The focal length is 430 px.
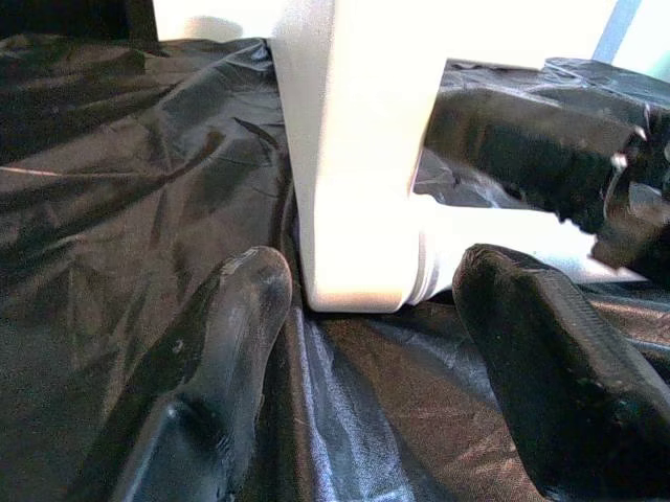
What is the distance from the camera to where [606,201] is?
4.61 inches

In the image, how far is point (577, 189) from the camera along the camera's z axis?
118 mm

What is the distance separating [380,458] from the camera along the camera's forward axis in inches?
5.23

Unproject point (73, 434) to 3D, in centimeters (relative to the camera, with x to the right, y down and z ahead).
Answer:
(-8.0, 5.4, 12.6)

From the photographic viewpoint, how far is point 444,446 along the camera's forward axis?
13.8 centimetres

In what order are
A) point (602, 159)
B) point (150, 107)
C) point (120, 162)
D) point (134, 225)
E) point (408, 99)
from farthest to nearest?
point (150, 107)
point (120, 162)
point (134, 225)
point (408, 99)
point (602, 159)

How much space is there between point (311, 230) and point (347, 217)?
0.016 meters

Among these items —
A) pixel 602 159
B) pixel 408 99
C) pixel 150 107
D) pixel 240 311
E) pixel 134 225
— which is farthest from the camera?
pixel 150 107

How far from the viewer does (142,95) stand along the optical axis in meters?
0.361

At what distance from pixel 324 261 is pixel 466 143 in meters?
0.067

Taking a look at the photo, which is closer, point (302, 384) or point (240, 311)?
point (240, 311)

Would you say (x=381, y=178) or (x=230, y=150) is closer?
(x=381, y=178)

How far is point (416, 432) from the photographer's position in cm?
14.2

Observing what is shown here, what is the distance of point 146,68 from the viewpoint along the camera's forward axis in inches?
16.34

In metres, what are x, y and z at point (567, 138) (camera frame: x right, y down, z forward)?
(0.061, -0.031, 0.115)

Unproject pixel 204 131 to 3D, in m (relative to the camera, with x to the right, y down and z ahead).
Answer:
(-0.103, -0.091, 0.317)

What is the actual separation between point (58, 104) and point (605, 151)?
1.194ft

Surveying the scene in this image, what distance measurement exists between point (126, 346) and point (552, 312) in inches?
5.69

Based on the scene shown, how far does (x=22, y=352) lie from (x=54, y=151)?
168 millimetres

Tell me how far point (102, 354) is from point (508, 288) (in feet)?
0.459

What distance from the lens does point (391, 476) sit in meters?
0.129

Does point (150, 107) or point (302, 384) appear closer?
point (302, 384)

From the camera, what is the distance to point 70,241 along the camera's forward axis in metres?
0.199
